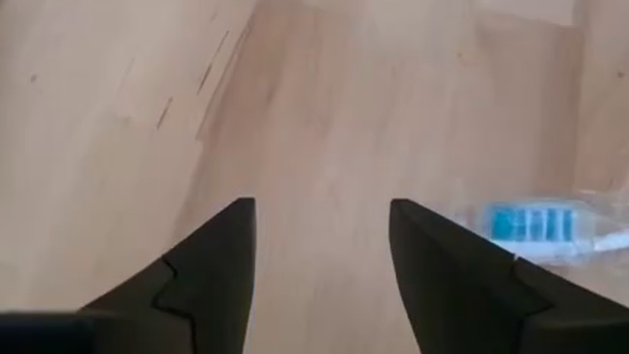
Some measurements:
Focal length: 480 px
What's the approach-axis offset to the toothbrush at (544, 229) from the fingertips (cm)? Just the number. 4.3
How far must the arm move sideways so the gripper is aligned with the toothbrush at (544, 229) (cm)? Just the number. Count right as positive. +7.8
